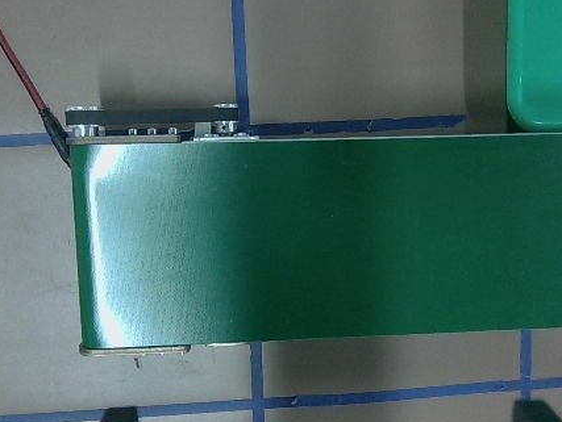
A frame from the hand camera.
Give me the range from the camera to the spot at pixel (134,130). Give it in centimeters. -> 43.7
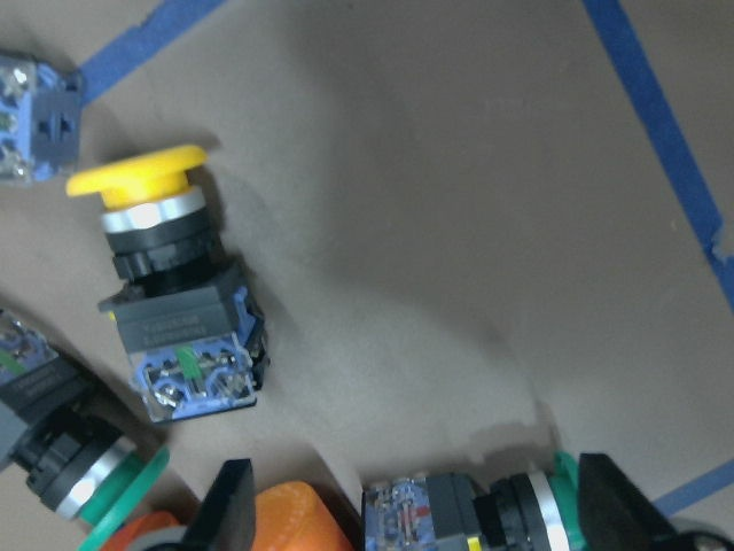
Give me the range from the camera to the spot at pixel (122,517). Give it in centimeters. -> 15.7
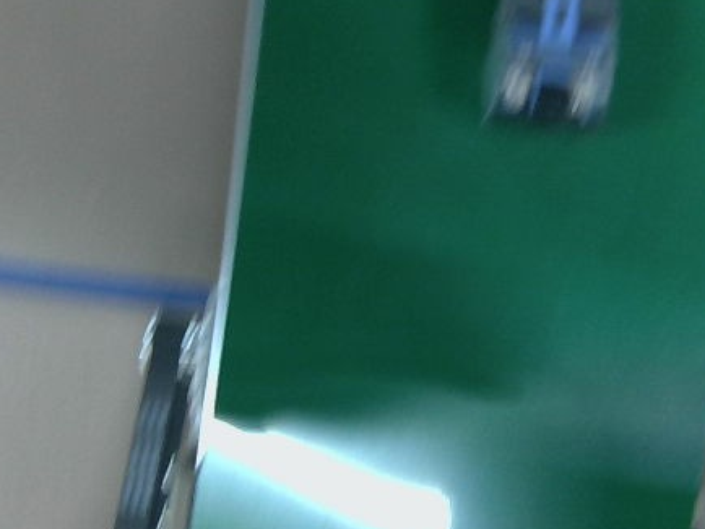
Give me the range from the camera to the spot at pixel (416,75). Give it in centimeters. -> 21.5
